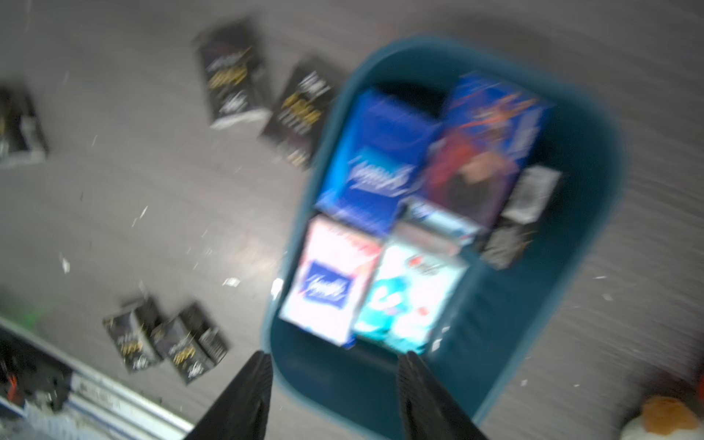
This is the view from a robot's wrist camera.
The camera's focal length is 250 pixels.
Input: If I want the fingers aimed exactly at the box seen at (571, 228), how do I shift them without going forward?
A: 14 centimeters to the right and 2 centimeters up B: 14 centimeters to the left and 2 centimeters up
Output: A
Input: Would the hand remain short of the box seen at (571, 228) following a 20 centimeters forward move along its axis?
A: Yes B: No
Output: B
